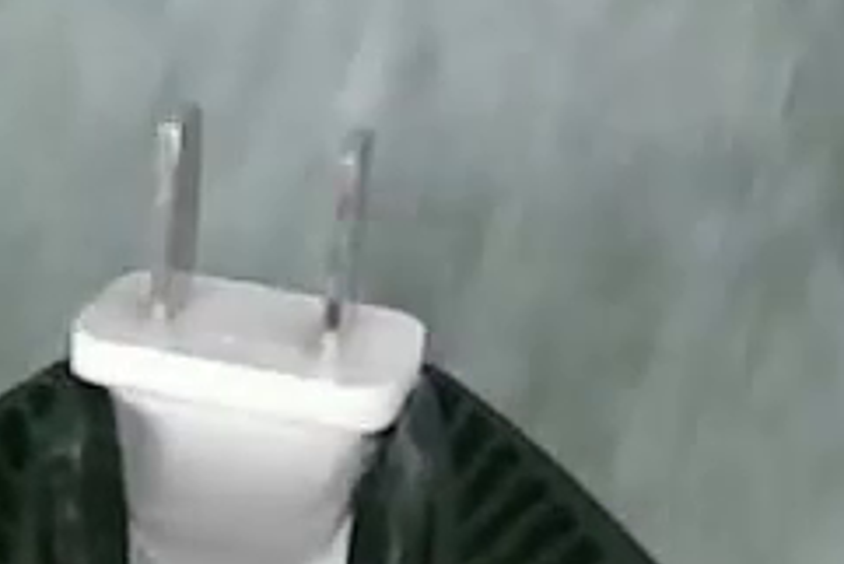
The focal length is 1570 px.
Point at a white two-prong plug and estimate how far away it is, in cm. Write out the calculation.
Location: (253, 394)
Edge pixels: (122, 466), (399, 405)
Size in pixels = √((399 - 122)² + (466 - 405)²) = 284 px
Physical size ≈ 2.2 cm
Distance from the camera = focal length × physical size / size in pixels = 1570 × 2.2 / 284 = 12.2 cm
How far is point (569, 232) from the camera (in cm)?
20.4
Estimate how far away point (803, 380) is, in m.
0.224
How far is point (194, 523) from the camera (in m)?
0.120
